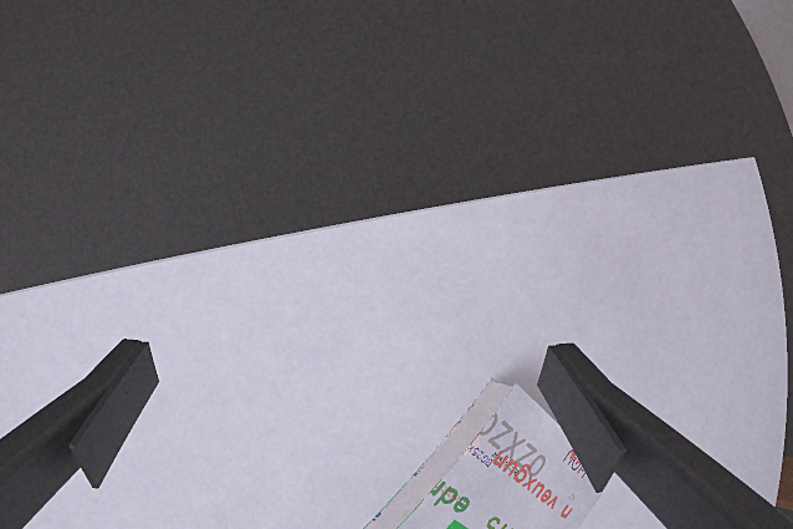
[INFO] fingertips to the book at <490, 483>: 7.0 inches.
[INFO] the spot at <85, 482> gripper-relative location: 6.4 inches left, 5.5 inches down, 1.9 inches forward.
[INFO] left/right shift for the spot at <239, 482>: 2.6 inches left.
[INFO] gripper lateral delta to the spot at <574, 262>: 6.6 inches right.
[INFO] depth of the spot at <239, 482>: 8.2 inches.
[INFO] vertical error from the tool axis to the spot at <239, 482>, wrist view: 5.5 inches down.
